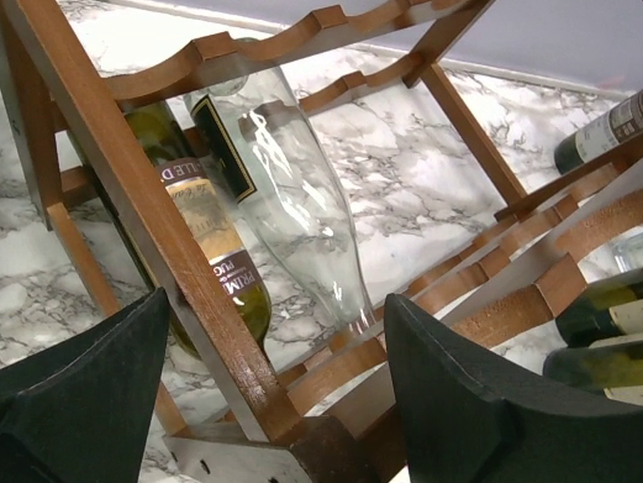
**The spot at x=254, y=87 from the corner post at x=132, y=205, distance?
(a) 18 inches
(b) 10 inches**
(b)

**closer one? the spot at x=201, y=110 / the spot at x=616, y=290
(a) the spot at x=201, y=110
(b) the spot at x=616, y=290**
(a)

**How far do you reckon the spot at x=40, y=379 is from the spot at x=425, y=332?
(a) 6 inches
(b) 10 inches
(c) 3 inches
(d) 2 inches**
(c)

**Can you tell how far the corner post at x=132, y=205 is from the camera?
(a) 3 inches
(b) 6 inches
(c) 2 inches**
(b)

